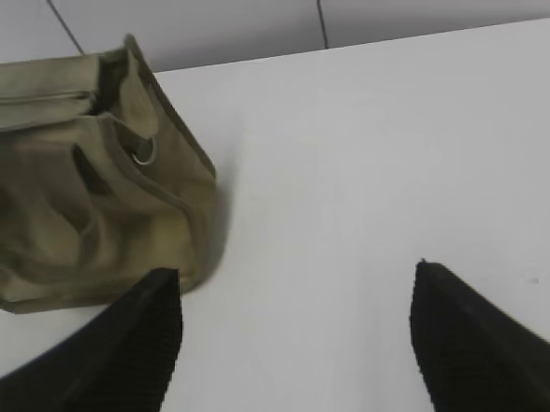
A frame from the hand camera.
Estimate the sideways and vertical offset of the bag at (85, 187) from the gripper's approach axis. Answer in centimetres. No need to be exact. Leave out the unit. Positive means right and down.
(-16, 6)
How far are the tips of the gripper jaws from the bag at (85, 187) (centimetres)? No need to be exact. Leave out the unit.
29
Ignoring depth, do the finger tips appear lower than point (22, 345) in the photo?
no
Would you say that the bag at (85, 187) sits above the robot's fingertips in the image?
yes
